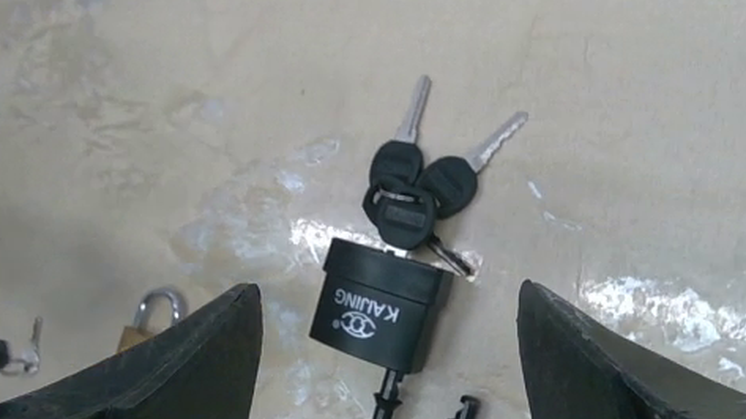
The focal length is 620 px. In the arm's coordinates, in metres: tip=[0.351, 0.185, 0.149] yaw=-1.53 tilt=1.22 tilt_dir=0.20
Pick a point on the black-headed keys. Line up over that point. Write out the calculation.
Black-headed keys: pixel (426, 177)
Going straight down, the gripper lands at: (512, 350)
Gap right in the image ≈ -0.033 m
Gap up in the image ≈ 0.079 m
Image right, in the arm's axes = (cos(yaw), sin(yaw)) = (cos(-1.53), sin(-1.53)) = (0.041, -0.999)
Image up, in the arm's axes = (-sin(yaw), cos(yaw)) = (0.999, 0.041)
Move = gap right × image right + gap up × image up = -0.033 × (0.041, -0.999) + 0.079 × (0.999, 0.041) = (0.078, 0.036) m
Target = tip + move = (0.351, 0.185) + (0.078, 0.036) = (0.429, 0.221) m
Length of the move = √(0.078² + 0.036²) = 0.086 m
Lined up before the move (within 0.02 m)? 0.086 ≥ 0.02, so no
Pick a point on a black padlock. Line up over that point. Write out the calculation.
Black padlock: pixel (379, 306)
Going straight down, the gripper lands at: (512, 350)
Gap right in the image ≈ -0.050 m
Gap up in the image ≈ 0.018 m
Image right, in the arm's axes = (cos(yaw), sin(yaw)) = (cos(-1.53), sin(-1.53)) = (0.041, -0.999)
Image up, in the arm's axes = (-sin(yaw), cos(yaw)) = (0.999, 0.041)
Move = gap right × image right + gap up × image up = -0.050 × (0.041, -0.999) + 0.018 × (0.999, 0.041) = (0.016, 0.051) m
Target = tip + move = (0.351, 0.185) + (0.016, 0.051) = (0.367, 0.236) m
Length of the move = √(0.016² + 0.051²) = 0.053 m
Lined up before the move (within 0.02 m)? 0.053 ≥ 0.02, so no
